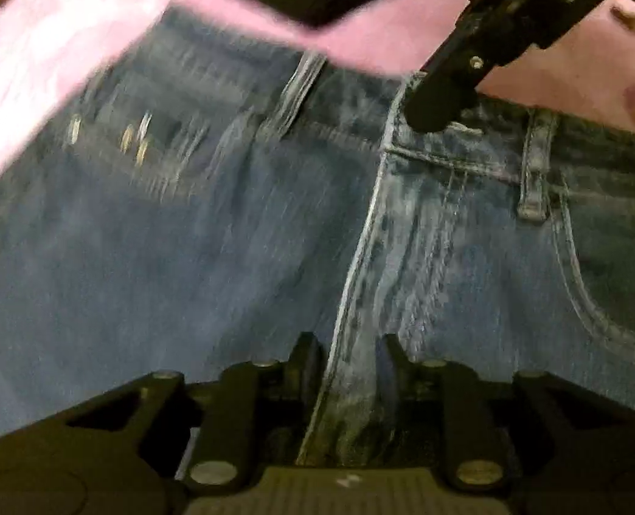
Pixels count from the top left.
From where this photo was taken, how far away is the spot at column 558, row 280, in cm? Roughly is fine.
Roughly 15 cm from the viewpoint.
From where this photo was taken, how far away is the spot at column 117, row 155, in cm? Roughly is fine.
Roughly 19 cm from the viewpoint.
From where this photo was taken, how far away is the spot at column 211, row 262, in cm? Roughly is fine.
Roughly 17 cm from the viewpoint.
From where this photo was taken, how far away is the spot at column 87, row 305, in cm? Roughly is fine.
Roughly 17 cm from the viewpoint.
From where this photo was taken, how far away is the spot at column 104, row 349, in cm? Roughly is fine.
Roughly 16 cm from the viewpoint.
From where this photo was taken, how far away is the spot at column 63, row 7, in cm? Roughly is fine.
Roughly 26 cm from the viewpoint.
